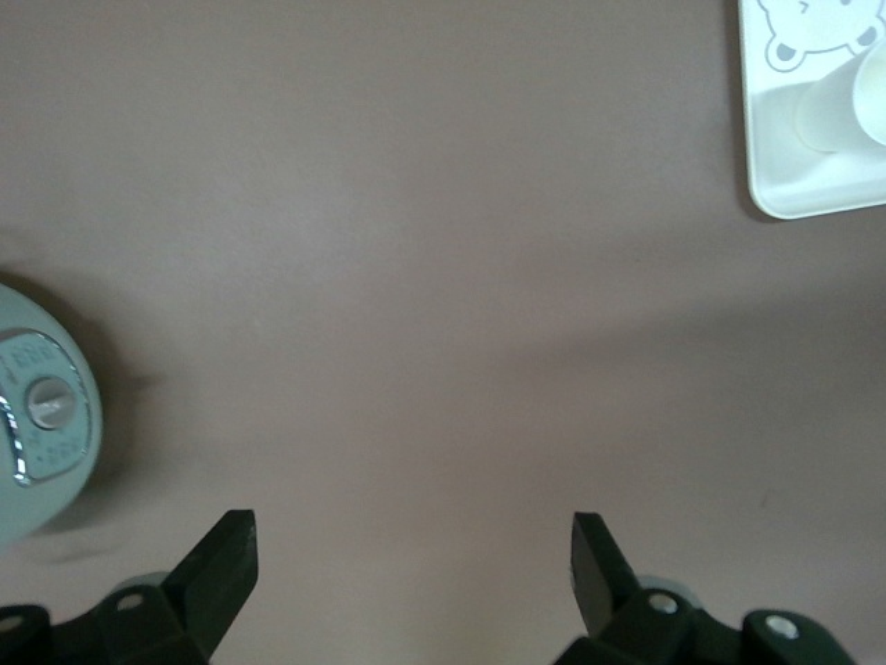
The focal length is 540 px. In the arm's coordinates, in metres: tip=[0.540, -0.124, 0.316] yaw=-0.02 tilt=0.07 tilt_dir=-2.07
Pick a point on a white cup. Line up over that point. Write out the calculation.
White cup: pixel (841, 111)
Where the gripper would land: (448, 352)
Offset right in the image ≈ 0.281 m
Offset up in the image ≈ 0.183 m
Image right, in the arm's axes = (cos(yaw), sin(yaw)) = (cos(-0.02), sin(-0.02)) = (1.000, -0.020)
Image up, in the arm's axes = (-sin(yaw), cos(yaw)) = (0.020, 1.000)
Move = offset right × image right + offset up × image up = 0.281 × (1.000, -0.020) + 0.183 × (0.020, 1.000) = (0.285, 0.177) m
Goal = tip + move = (0.540, -0.124) + (0.285, 0.177) = (0.825, 0.053) m
Distance to move = √(0.285² + 0.177²) = 0.335 m
Already lined up (within 0.02 m)? 0.335 ≥ 0.02, so no
